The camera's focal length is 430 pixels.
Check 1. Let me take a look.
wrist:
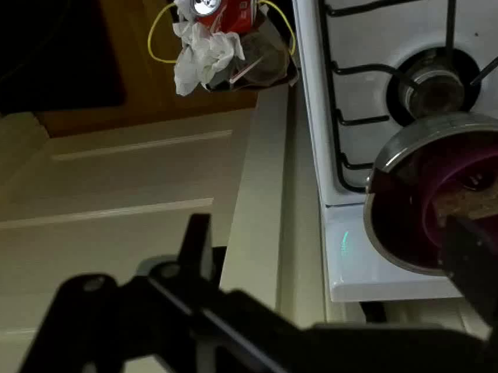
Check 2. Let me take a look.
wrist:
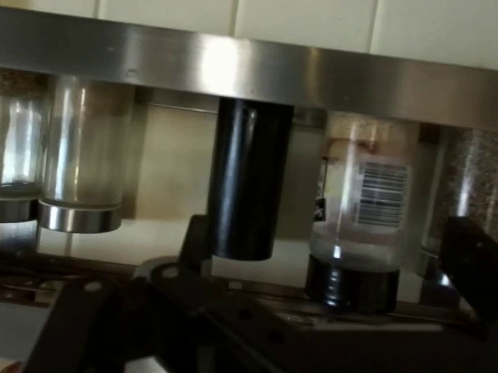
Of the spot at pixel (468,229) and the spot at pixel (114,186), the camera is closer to the spot at pixel (468,229).
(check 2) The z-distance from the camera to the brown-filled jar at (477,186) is 21.0 cm.
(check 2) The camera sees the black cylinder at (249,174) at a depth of 21.8 cm.
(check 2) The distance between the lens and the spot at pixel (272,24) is 26.1 cm.
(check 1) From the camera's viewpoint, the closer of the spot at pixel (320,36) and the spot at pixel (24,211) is the spot at pixel (320,36).
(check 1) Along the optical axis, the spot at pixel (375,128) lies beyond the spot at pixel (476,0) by 8.2 cm.
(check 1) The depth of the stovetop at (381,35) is 46.8 cm.
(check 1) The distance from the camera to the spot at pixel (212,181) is 115.8 cm.
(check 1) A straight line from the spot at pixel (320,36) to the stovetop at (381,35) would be 6.8 cm long.
